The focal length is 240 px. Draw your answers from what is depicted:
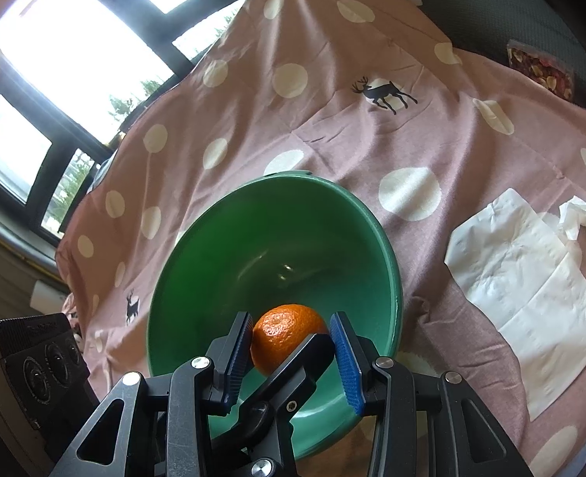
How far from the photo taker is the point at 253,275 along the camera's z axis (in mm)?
226

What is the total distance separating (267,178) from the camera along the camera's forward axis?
0.618 feet

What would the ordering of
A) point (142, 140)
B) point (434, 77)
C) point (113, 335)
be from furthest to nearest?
1. point (142, 140)
2. point (113, 335)
3. point (434, 77)

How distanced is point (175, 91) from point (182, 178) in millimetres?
233

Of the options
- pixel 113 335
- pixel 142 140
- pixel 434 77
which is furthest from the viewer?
pixel 142 140

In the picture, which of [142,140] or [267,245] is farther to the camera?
[142,140]

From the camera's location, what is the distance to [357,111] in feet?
1.028

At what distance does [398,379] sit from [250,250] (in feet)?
0.595

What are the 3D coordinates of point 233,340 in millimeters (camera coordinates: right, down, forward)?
(-25, 42, 91)

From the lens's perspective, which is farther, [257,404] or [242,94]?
[242,94]

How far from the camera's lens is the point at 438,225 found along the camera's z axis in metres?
0.167

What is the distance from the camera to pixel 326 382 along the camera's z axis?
6.05 inches

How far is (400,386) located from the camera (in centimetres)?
6.1

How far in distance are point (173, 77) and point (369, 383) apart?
1.282 meters

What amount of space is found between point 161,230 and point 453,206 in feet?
1.549

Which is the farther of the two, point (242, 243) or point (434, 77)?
point (434, 77)

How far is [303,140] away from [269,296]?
9.23 inches

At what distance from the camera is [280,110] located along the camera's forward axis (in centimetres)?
37.8

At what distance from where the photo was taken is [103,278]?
1.714 feet

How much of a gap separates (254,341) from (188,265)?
0.408 ft

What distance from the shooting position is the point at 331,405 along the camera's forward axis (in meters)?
0.138

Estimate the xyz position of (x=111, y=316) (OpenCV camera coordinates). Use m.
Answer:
(-0.432, 0.176, 0.426)

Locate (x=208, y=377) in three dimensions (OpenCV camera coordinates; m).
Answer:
(-0.030, 0.048, 0.070)
